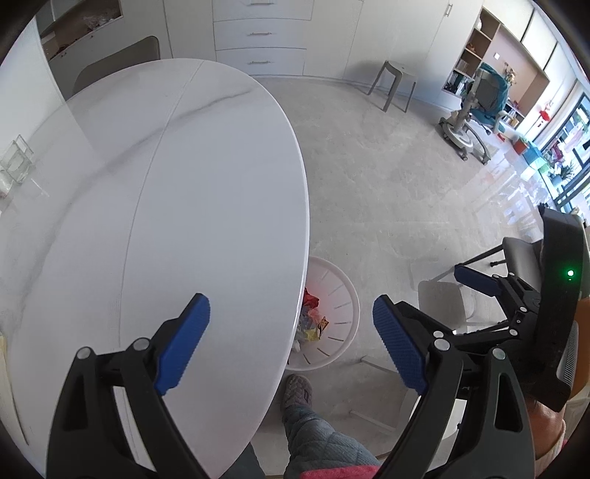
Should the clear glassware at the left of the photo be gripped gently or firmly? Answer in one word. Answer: Gently
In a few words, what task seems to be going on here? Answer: Possibly throwing away rubbish
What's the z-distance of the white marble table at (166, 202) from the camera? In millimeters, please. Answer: 270
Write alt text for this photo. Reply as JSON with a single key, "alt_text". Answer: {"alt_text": "Wide-angle view of two black gripper arms with blue pads beside a rounded white table, with a waste bin on the shiny floor below and cabinets in the background."}
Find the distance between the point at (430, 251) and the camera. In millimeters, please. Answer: 1141
